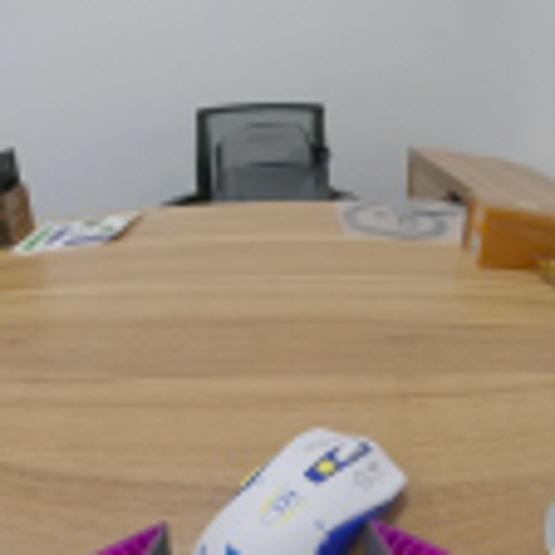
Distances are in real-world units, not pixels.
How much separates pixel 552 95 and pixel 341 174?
972mm

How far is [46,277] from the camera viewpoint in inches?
19.67

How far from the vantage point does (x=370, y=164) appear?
173.1 centimetres

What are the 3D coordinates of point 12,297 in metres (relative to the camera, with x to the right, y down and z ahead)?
(-0.322, 0.010, 0.455)

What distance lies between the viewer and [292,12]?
1.471 metres

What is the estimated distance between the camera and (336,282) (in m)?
0.438

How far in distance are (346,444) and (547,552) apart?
13.3 centimetres

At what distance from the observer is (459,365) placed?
12.08 inches

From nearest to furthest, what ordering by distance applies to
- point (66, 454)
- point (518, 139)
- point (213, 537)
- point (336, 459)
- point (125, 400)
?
1. point (213, 537)
2. point (336, 459)
3. point (66, 454)
4. point (125, 400)
5. point (518, 139)

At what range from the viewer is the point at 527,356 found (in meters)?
0.316

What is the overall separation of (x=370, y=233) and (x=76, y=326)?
0.387 m

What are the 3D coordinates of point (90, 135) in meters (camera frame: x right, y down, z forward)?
(-0.807, -0.672, 1.722)

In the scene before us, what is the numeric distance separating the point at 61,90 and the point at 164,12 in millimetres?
571

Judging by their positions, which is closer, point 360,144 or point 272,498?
point 272,498

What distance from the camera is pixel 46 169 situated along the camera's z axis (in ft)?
5.843

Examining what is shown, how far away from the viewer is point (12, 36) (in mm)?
1478

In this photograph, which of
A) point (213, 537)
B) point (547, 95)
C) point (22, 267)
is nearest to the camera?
point (213, 537)

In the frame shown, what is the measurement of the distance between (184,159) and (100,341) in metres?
1.542

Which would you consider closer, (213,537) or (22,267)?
(213,537)

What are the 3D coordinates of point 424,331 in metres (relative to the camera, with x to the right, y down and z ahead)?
(0.126, 0.042, 0.352)

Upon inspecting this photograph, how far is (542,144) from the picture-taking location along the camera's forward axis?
1420mm

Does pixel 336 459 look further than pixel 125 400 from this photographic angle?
No

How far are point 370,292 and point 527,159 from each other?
5.234 ft
